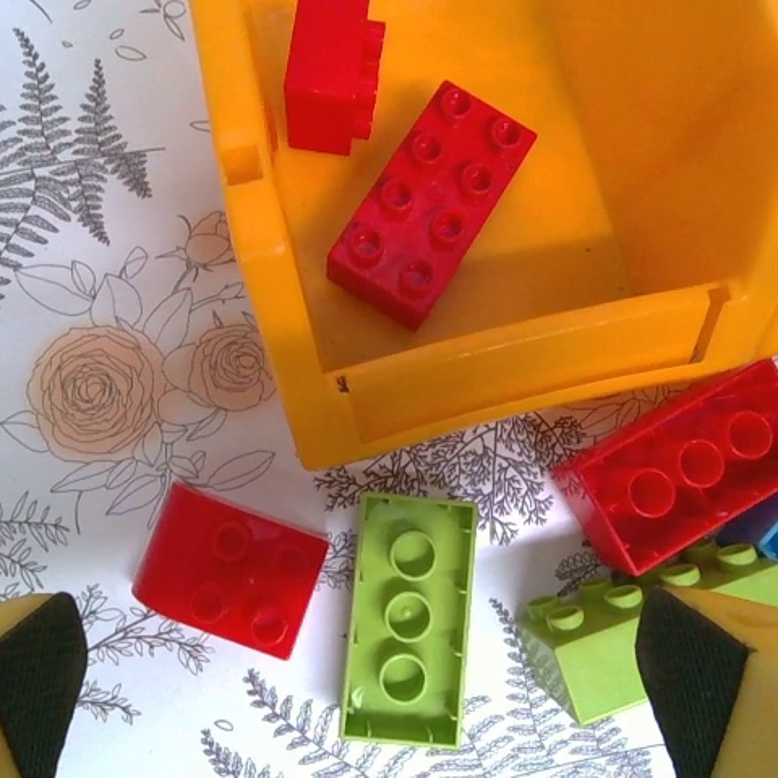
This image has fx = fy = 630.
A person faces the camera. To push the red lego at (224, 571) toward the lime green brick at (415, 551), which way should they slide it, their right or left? left
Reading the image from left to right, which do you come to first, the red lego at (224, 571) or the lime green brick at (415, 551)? the red lego
